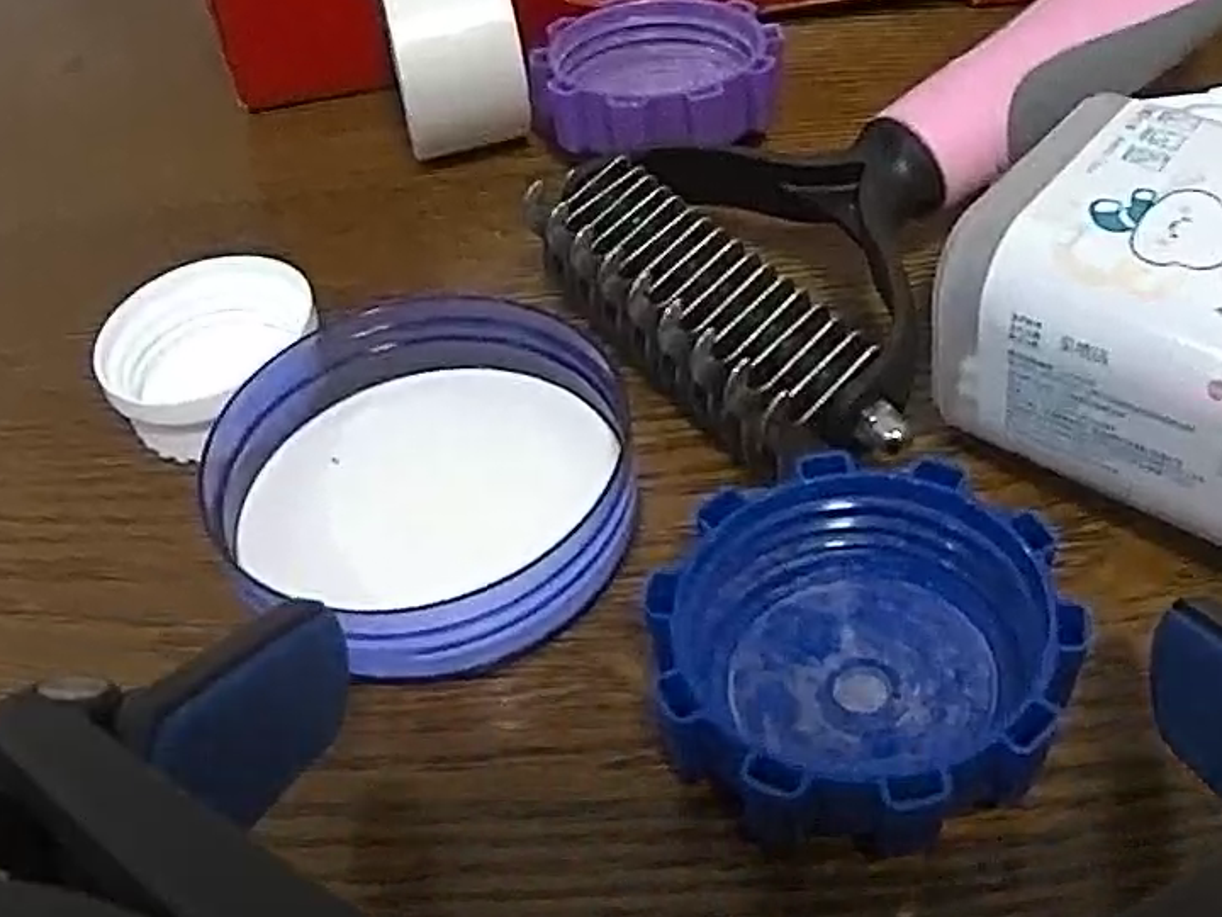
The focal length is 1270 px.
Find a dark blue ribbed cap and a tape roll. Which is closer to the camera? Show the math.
Dark blue ribbed cap: pixel (866, 656), depth ≈ 16.1 cm
Tape roll: pixel (448, 50), depth ≈ 24.9 cm
Compare the depths: 16.1 < 24.9
Closer: dark blue ribbed cap
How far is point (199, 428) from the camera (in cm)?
19.8
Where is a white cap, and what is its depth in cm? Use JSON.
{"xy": [199, 350], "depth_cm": 20.2}
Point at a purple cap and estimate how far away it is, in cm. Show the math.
Position in the image: (652, 58)
Edge pixels: (528, 85), (781, 62)
Size in the image = sqrt((781 - 528)^2 + (85 - 62)^2) = 254 px
Actual size ≈ 5.3 cm
Distance from the camera = focal length * actual size / size in the image = 1270 * 5.3 / 254 = 26.5 cm
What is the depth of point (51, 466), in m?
0.204
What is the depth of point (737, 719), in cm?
15.4
